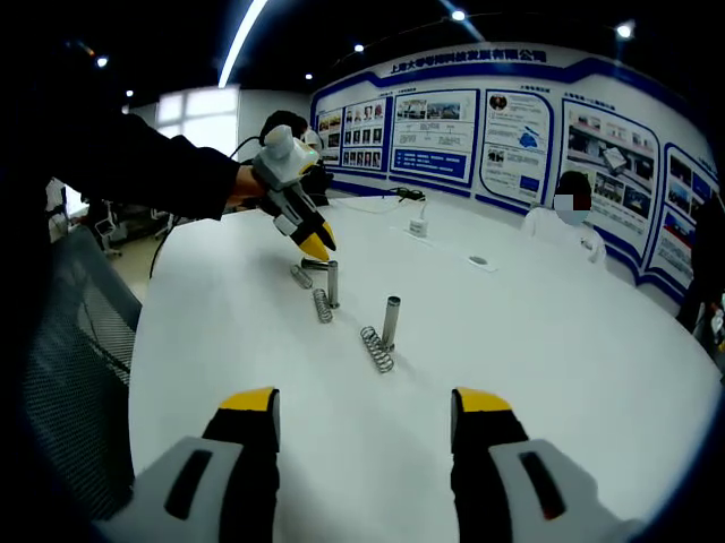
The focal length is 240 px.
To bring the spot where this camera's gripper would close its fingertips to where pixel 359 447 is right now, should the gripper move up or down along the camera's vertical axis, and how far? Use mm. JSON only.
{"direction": "down", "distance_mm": 55}

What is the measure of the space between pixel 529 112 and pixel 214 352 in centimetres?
241.2

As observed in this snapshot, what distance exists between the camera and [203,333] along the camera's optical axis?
8.56 inches

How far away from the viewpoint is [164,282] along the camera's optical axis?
0.299 metres

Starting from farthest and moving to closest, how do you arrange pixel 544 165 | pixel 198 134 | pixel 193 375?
pixel 198 134 → pixel 544 165 → pixel 193 375

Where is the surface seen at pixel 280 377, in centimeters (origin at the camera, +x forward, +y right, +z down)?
(18.5, -7.4, 8.5)

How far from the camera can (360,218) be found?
2.236ft

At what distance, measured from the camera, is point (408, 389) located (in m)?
0.185

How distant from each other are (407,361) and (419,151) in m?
2.726

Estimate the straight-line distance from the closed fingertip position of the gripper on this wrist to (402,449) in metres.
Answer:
0.062

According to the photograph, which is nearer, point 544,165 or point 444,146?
point 544,165

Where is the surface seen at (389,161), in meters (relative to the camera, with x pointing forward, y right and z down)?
(2.809, 0.297, -1.531)

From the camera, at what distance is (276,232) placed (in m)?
0.535

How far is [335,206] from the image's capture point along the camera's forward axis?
32.22 inches

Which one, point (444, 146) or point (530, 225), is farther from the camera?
point (444, 146)

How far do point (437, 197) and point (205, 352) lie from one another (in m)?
2.616

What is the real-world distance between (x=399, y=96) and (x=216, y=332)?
3.198 m

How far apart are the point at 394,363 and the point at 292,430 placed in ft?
0.363

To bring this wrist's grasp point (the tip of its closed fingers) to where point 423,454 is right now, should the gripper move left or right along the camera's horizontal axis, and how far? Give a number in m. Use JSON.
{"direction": "right", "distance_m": 0.036}

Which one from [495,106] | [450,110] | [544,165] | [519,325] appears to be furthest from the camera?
[450,110]

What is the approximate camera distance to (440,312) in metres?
0.291

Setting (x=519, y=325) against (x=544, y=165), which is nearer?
(x=519, y=325)

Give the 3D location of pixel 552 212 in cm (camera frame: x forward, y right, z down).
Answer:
(93.6, 97.6, -35.5)

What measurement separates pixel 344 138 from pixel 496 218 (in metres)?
2.710

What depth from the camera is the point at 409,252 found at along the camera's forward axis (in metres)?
0.463

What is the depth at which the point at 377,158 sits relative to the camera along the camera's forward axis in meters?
2.953

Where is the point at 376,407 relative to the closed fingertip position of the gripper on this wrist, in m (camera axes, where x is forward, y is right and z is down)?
(0.043, 0.004, 0.039)
